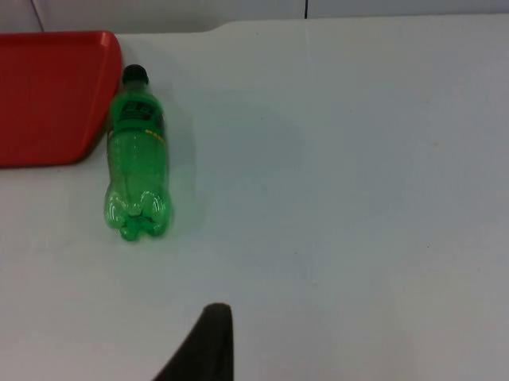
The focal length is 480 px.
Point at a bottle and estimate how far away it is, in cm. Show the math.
Pixel: (137, 202)
Opposite edges: (107, 152), (166, 152)
Size in the image = 166 - 107 = 59 px
Real size: about 5.8 cm
Distance from the camera = focal length * real size / size in the image = 480 * 5.8 / 59 = 47.2 cm
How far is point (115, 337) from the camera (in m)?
0.412
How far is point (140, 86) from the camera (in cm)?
55.7
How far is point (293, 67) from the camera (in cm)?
65.2
